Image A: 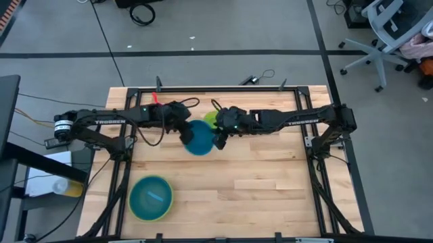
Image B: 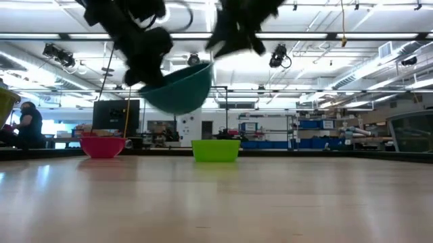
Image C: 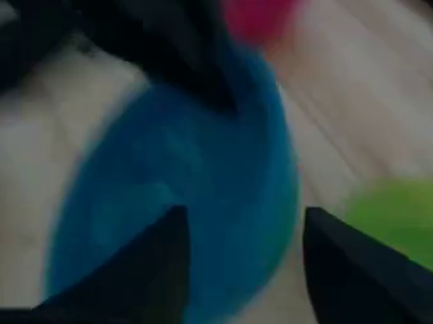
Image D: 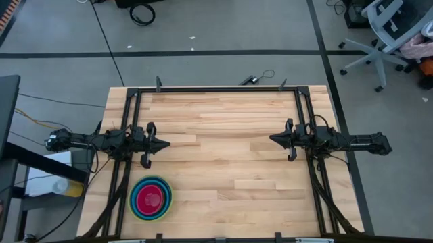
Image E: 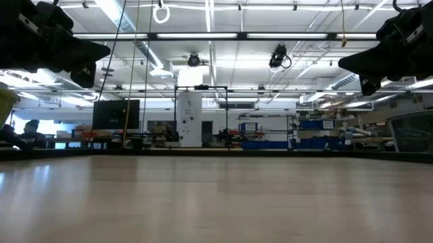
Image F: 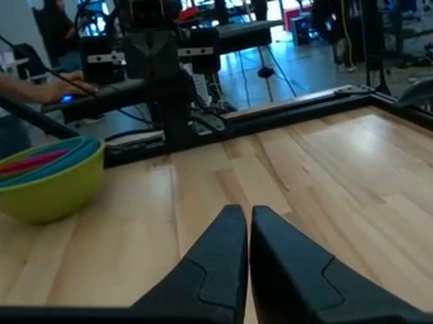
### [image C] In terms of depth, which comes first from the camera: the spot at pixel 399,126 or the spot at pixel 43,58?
The spot at pixel 399,126 is closer.

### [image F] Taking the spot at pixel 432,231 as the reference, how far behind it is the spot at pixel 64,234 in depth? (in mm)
Something like 153 mm.

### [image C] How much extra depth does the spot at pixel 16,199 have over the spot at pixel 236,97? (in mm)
182 mm, approximately.

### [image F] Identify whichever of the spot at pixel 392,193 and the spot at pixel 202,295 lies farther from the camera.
Farther: the spot at pixel 392,193

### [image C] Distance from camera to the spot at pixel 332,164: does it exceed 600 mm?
nope

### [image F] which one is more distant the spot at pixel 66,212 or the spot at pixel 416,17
The spot at pixel 416,17, by depth.

